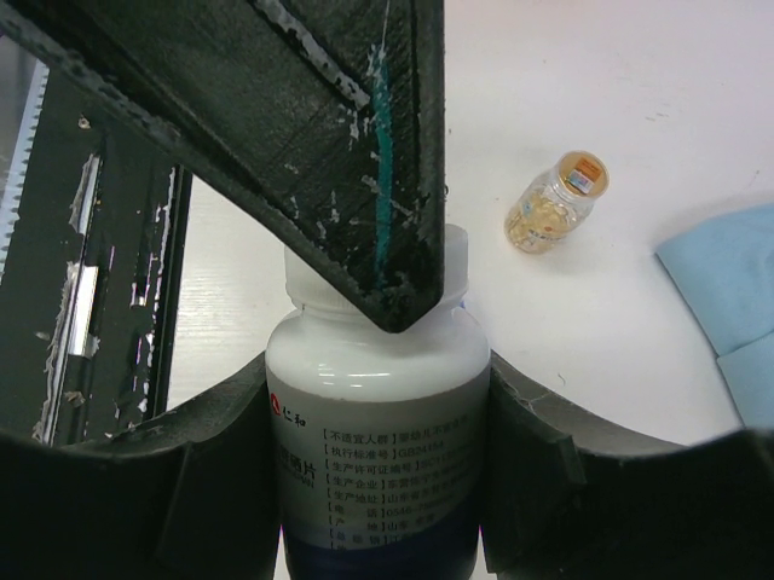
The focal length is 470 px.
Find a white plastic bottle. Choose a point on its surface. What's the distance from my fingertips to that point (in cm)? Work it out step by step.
Where the fingertips would meet: pixel (381, 344), depth ≈ 14.9 cm
White plastic bottle: pixel (377, 411), depth ≈ 8.6 cm
Forward = object depth − fingertip depth = 8.6 − 14.9 = -6.3 cm
Right of the fingertips ≈ 0.0 cm
Down from the fingertips ≈ 0.5 cm
Straight-line distance = √(forward² + right² + down²) = √((-6.3)² + 0.0² + 0.5²) = 6.3 cm
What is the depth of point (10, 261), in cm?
35.3
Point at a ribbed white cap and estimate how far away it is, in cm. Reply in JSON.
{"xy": [307, 289], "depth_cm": 9.1}
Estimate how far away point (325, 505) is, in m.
0.094
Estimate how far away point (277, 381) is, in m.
0.095
